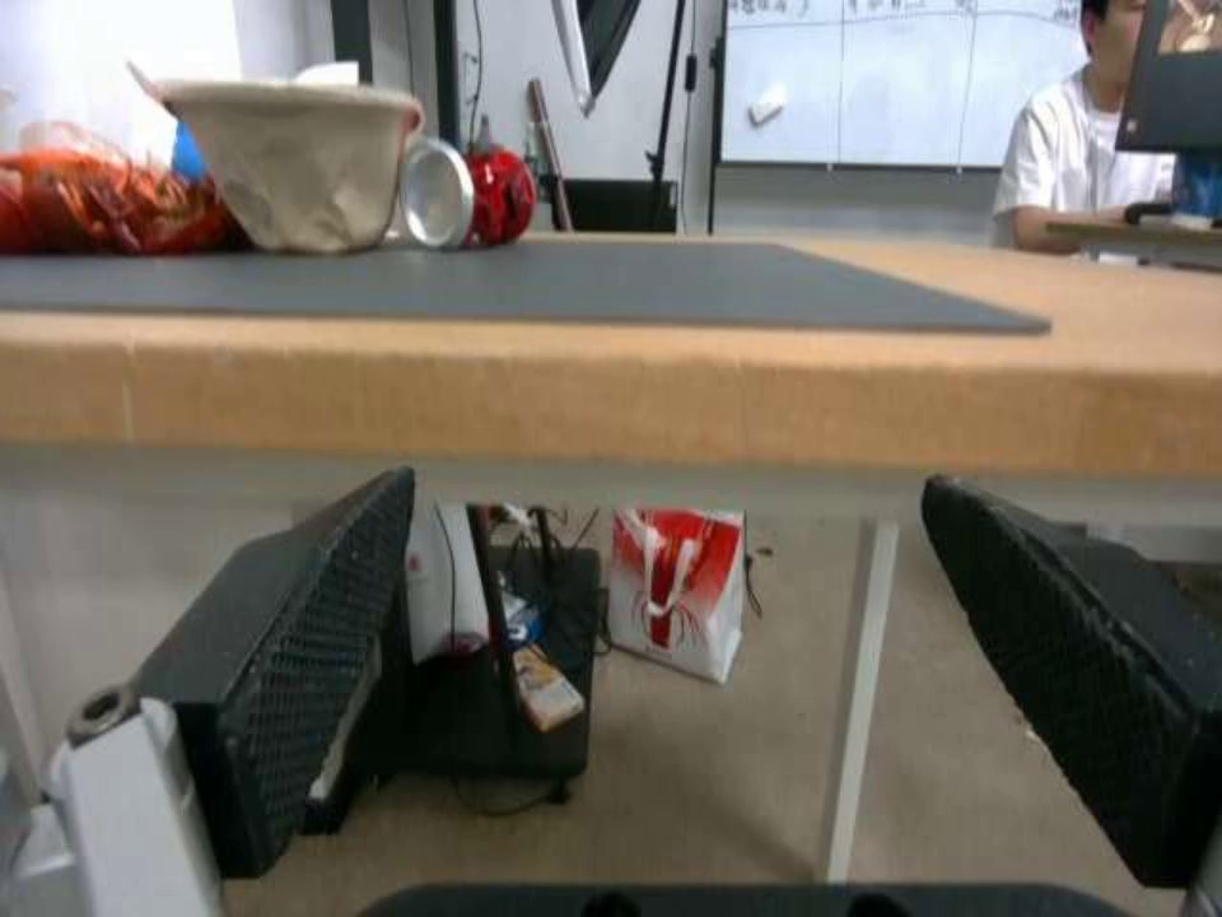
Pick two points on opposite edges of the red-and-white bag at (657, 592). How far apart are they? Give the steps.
Actual size ≈ 30.4 cm
Edge pixels: (610, 589), (742, 599)
Size in the image = √((742 − 610)² + (599 − 589)²) = 132 px
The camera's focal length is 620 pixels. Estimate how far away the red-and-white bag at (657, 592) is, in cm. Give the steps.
Depth = focal length × actual size ÷ size in the image = 620 × 30.4 ÷ 132 = 142.8 cm
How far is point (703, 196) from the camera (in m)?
2.753
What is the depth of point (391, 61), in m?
1.233
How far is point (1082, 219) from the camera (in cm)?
132.1
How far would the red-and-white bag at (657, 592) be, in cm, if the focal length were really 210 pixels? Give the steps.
Depth = focal length × actual size ÷ size in the image = 210 × 30.4 ÷ 132 = 48.4 cm
